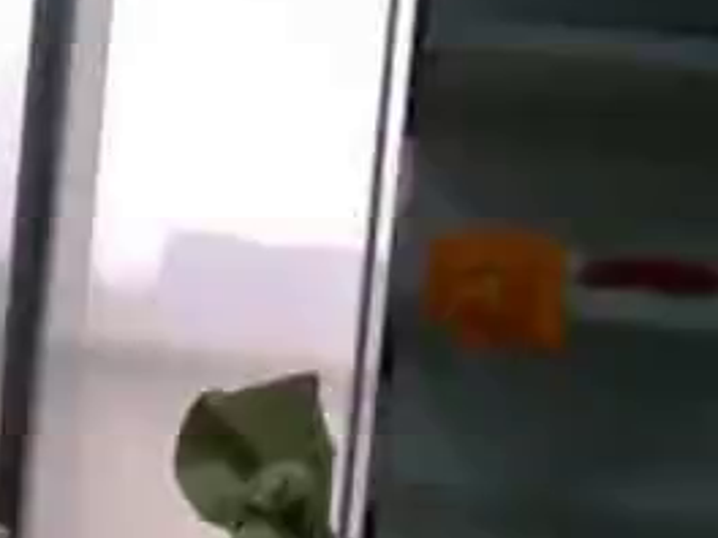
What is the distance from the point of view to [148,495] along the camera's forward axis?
1738 millimetres

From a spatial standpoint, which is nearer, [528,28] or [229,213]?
[528,28]

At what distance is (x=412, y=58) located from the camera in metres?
1.295

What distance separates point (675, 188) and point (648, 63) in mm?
398

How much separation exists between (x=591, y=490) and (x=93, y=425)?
3.115 ft

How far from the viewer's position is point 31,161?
177.9cm

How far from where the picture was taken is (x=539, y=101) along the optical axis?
1.471 m

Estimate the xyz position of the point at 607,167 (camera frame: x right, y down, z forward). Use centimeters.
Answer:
(41.6, -17.0, 161.1)

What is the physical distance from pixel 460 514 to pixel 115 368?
770mm

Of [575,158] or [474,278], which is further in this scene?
[575,158]

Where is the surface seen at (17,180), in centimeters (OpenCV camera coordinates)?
(-70.3, -18.2, 178.9)

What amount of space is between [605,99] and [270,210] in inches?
25.72

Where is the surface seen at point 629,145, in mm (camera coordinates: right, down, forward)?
(450, -206, 1607)

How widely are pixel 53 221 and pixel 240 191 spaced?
39.3 cm

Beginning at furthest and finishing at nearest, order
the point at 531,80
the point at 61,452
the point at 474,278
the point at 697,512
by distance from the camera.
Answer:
the point at 61,452 → the point at 697,512 → the point at 531,80 → the point at 474,278

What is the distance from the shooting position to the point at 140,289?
1.767 meters

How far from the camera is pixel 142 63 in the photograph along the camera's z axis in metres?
1.798

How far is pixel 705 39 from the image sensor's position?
4.155 ft

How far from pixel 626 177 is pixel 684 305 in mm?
444

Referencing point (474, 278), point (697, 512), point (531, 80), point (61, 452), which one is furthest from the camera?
point (61, 452)

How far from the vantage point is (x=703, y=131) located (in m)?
1.541

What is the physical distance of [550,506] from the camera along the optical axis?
1.487 m

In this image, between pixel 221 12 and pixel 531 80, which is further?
pixel 221 12
